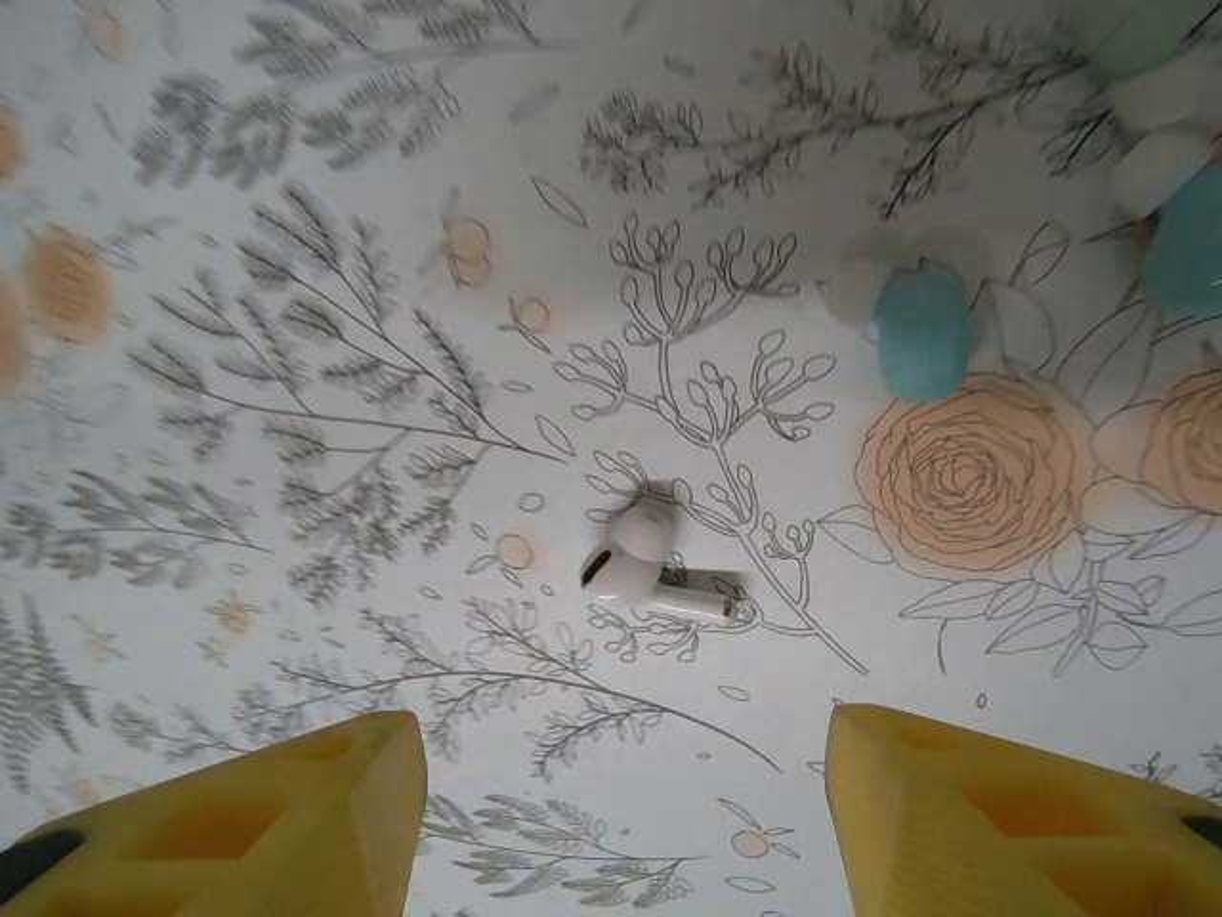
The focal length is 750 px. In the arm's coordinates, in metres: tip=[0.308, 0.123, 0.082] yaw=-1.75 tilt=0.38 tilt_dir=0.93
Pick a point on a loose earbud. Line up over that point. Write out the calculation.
Loose earbud: at (646, 554)
Spot straight below the gripper: (731, 544)
Error right in the image: about -0.015 m
Error up in the image: about 0.000 m
Image right, in the arm's axes = (cos(yaw), sin(yaw)) = (cos(-1.75), sin(-1.75)) = (-0.178, -0.984)
Image up, in the arm's axes = (-sin(yaw), cos(yaw)) = (0.984, -0.178)
Move = error right * image right + error up * image up = -0.015 * (-0.178, -0.984) + 0.000 * (0.984, -0.178) = (0.003, 0.015) m
New position = tip + move = (0.308, 0.123) + (0.003, 0.015) = (0.311, 0.138) m
Distance to move = sqrt(0.003^2 + 0.015^2) = 0.015 m
Lined up before moving (within 0.02 m)? 0.015 < 0.02, so yes
